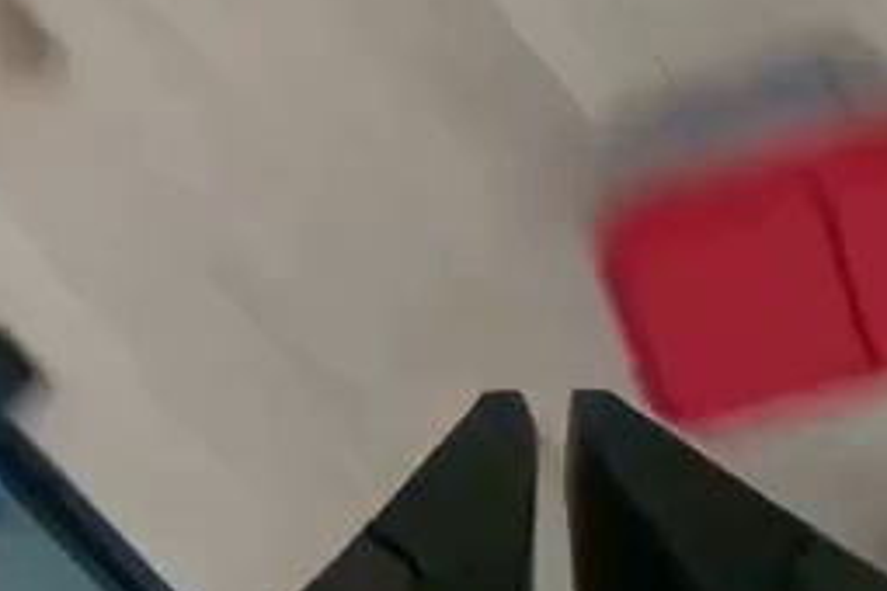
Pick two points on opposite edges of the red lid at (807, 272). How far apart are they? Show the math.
Actual span ≈ 4.2 cm
Endpoints: (772, 146), (838, 384)
Span in pixels = sqrt((838 - 772)^2 + (384 - 146)^2) = 247 px
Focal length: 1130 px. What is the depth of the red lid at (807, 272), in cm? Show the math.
Depth = focal length * actual span / span in pixels = 1130 * 4.2 / 247 = 19.2 cm
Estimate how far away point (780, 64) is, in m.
0.262
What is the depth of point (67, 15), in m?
0.289
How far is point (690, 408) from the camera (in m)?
0.195
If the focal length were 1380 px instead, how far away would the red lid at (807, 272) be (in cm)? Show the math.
Depth = focal length * actual span / span in pixels = 1380 * 4.2 / 247 = 23.5 cm
